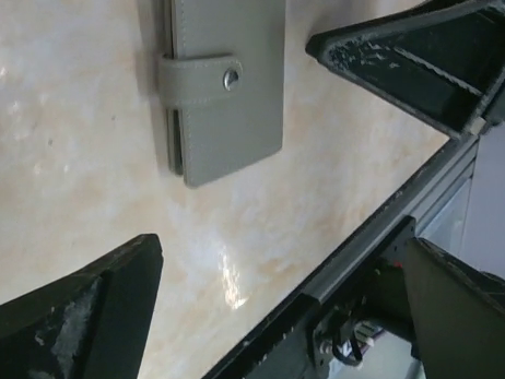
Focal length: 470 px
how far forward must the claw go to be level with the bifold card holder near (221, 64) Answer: 101 mm
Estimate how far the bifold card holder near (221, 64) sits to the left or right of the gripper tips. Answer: left 27 mm
